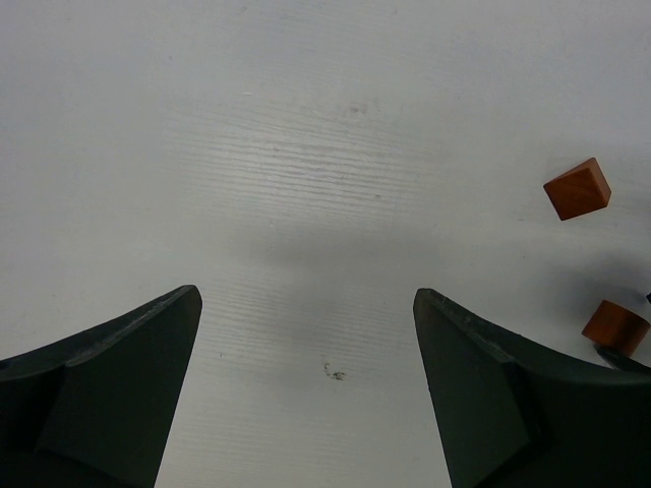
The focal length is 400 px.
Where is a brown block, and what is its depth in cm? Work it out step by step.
Position in the image: (580, 192)
Edges: (568, 171), (590, 211)
Span in the image = √((590 − 568)² + (211 − 171)²) = 46 px
Actual span ≈ 3.1 cm
Depth = focal length × actual span ÷ span in the image = 400 × 3.1 ÷ 46 = 27.0 cm
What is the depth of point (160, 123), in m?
0.267
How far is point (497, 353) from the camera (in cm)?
8.5
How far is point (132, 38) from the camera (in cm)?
26.1
